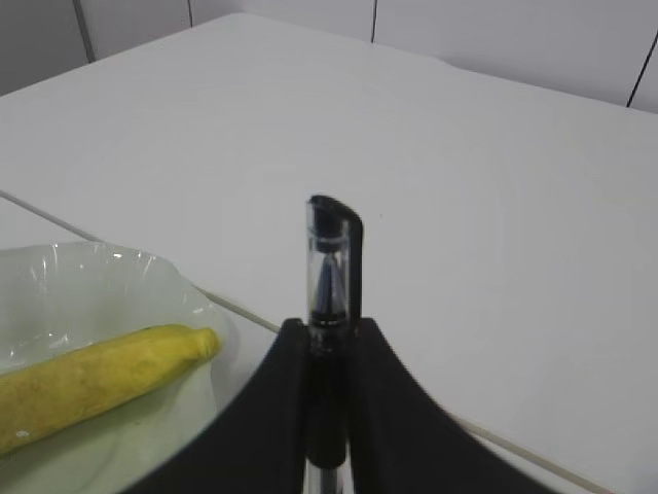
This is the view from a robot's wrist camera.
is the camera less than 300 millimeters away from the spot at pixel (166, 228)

Nope.

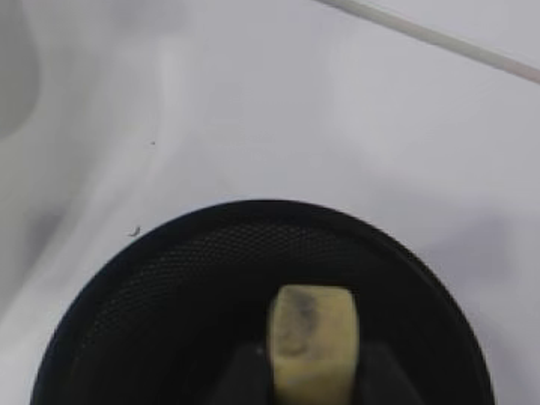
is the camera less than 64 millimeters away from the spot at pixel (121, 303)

Nope.

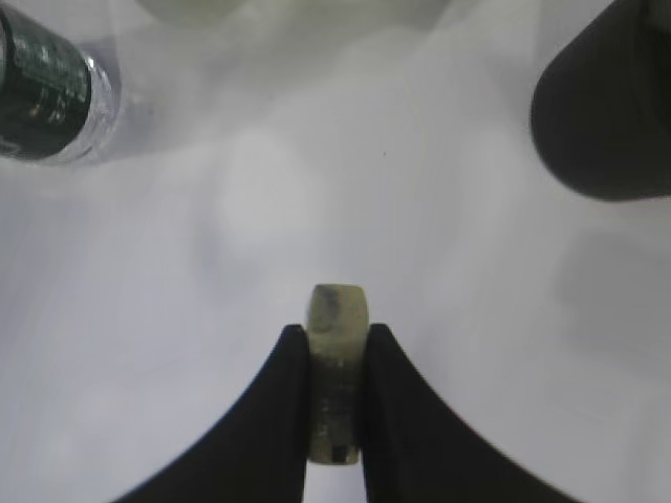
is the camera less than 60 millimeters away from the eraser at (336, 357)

Nope.

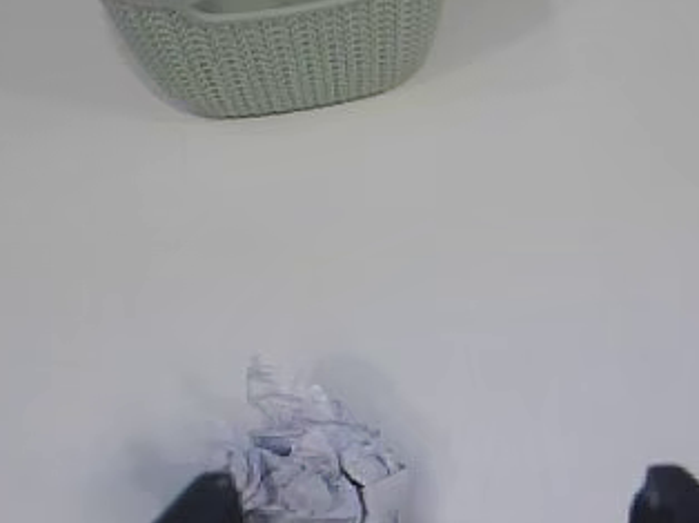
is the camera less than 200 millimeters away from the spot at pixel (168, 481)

Nope.

